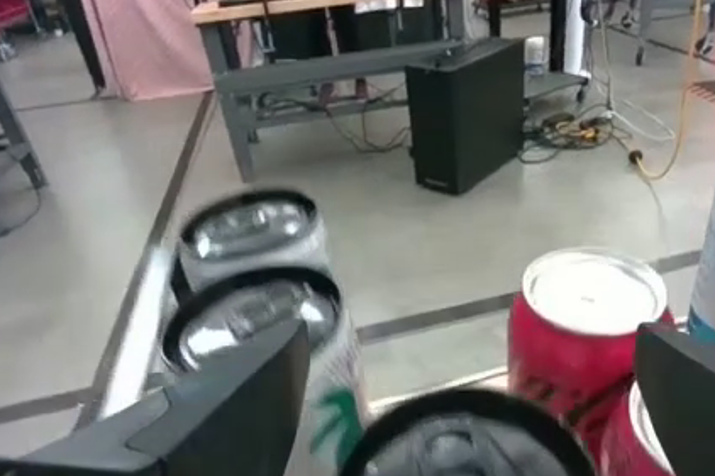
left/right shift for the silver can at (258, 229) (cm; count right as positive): -7.2
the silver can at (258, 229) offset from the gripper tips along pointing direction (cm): 9.7
